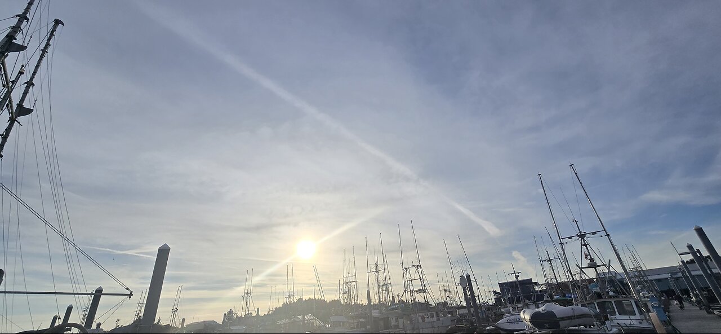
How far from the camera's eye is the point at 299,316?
158ft

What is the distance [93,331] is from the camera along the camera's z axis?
19.7 meters

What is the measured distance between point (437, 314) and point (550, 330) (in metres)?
31.8

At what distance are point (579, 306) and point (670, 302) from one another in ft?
218

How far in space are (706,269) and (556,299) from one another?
15.7m

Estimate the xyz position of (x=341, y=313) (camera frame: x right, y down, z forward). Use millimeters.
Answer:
(-4943, 37181, 73062)

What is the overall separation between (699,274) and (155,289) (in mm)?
107810

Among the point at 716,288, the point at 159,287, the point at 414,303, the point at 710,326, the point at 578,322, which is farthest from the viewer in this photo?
the point at 414,303

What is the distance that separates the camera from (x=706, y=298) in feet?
126

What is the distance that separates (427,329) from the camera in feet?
70.4

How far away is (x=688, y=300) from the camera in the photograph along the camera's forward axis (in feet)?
201

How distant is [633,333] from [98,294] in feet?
130

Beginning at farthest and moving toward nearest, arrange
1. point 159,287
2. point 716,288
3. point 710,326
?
1. point 716,288
2. point 710,326
3. point 159,287

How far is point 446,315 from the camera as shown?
53.5m

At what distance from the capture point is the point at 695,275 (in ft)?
218

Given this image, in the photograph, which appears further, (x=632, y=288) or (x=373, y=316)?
(x=373, y=316)

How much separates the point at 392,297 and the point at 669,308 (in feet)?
170

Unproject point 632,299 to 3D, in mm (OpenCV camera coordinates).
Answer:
(21896, 10687, 23141)

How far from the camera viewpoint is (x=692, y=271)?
219ft

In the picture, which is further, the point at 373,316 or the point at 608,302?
the point at 373,316

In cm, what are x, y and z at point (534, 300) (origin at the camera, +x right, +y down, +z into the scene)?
(3864, 2975, 6388)

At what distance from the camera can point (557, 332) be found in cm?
1889
